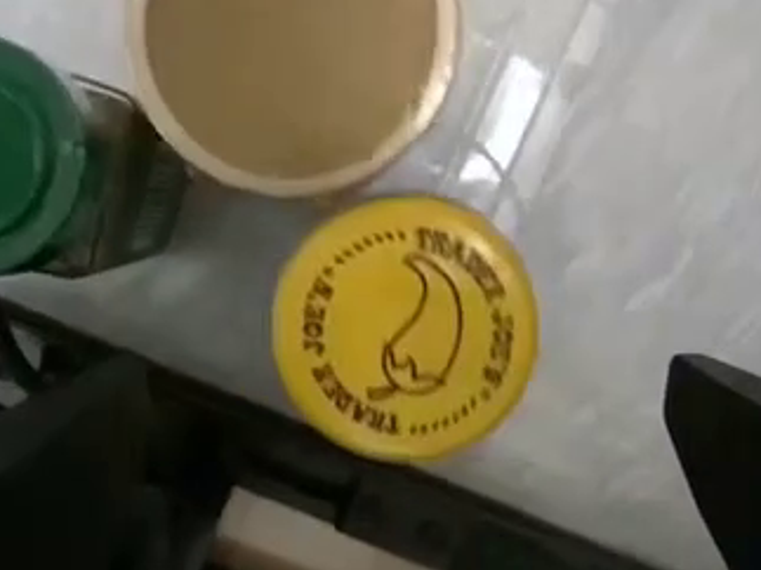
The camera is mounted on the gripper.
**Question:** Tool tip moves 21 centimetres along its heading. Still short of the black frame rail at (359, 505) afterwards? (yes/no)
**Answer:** No

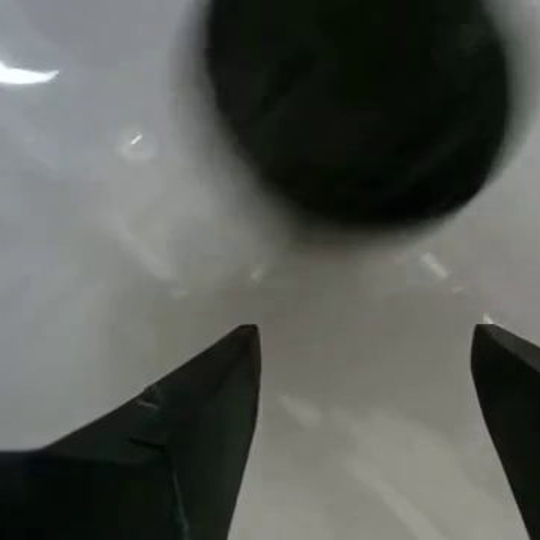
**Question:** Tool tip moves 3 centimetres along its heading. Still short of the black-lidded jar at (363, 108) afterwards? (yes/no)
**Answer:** Yes

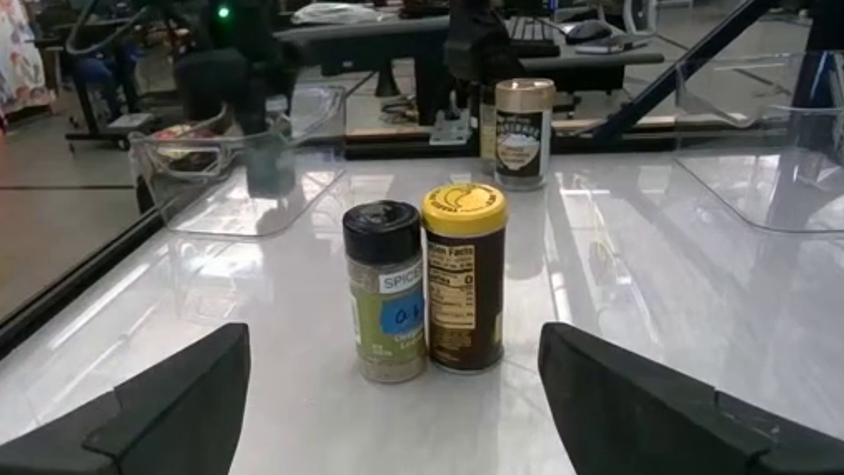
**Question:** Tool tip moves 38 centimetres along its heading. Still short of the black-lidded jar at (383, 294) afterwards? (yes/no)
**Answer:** No

